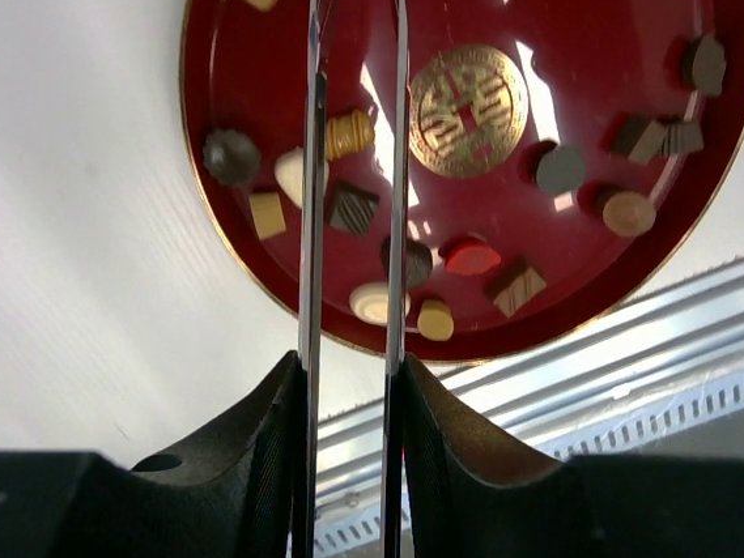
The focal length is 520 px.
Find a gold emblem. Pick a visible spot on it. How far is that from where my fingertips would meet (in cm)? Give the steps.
Where the fingertips would meet: pixel (349, 365), depth: about 14.9 cm
Gold emblem: pixel (468, 116), depth: about 28.7 cm
Forward = object depth - fingertip depth = 28.7 - 14.9 = 13.8 cm
Right of the fingertips: about 6.4 cm
Down from the fingertips: about -12.2 cm
Total distance = sqrt(forward^2 + right^2 + down^2) = sqrt(13.8^2 + 6.4^2 + (-12.2)^2) = 19.5 cm
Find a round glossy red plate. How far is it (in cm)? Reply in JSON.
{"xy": [526, 71], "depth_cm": 27.8}
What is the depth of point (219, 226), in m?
0.280
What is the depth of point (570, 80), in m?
0.282
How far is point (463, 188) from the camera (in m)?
0.305
